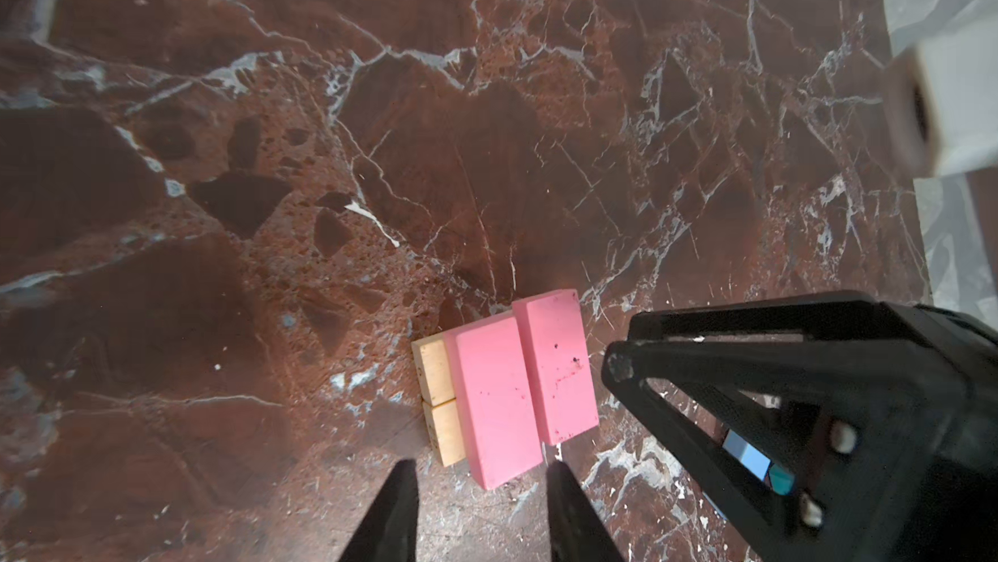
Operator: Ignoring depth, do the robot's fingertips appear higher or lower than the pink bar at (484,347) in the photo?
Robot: Lower.
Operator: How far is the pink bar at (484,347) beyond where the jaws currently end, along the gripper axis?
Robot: Approximately 2.5 in.
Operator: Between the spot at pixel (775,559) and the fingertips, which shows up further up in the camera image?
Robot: The fingertips.
